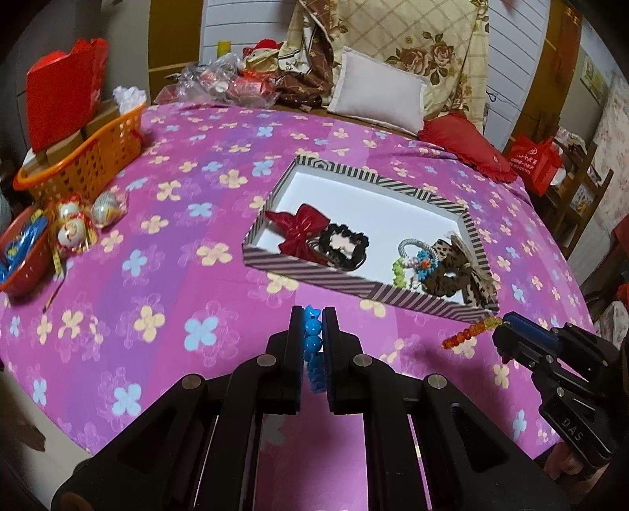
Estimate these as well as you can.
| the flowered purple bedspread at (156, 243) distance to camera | 0.27m |
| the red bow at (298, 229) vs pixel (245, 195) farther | pixel (245, 195) |
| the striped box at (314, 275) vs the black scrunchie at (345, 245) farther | the black scrunchie |
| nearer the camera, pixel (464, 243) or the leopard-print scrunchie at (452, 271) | the leopard-print scrunchie at (452, 271) |
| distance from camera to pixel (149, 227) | 0.29m |
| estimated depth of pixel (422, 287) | 0.29m |
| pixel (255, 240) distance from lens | 0.28m |
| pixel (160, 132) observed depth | 0.47m |
